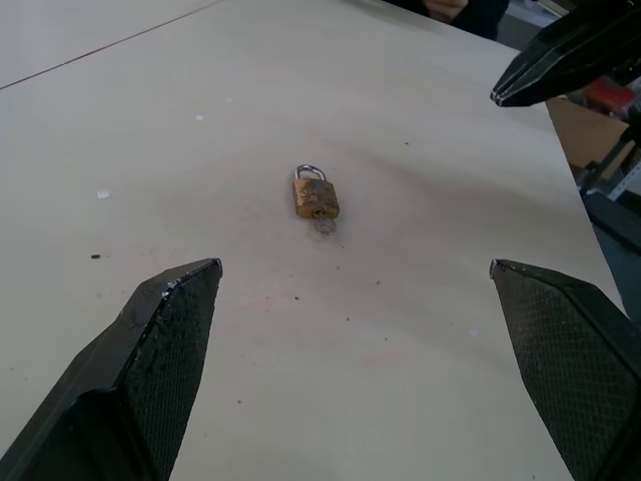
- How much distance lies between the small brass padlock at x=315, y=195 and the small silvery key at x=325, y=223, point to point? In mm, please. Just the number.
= 16
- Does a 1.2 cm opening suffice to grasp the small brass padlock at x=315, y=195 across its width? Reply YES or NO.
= NO.
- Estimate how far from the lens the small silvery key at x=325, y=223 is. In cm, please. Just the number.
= 21.8
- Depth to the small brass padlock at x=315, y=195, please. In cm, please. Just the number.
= 21.9
